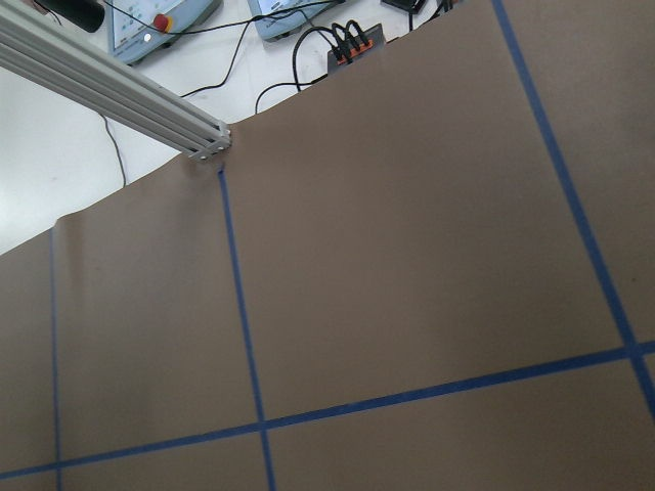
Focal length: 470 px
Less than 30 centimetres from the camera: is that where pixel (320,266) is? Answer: No
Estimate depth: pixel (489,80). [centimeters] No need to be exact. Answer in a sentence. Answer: I'd estimate 50 centimetres.
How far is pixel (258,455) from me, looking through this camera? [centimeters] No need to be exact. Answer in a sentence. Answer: I'd say 55 centimetres.
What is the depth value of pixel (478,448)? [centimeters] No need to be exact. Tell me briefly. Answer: Maybe 44 centimetres.
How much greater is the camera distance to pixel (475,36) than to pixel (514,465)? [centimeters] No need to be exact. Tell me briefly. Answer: Roughly 9 centimetres.
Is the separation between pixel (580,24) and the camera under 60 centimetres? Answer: Yes
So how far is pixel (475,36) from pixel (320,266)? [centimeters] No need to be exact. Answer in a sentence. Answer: It's about 31 centimetres.
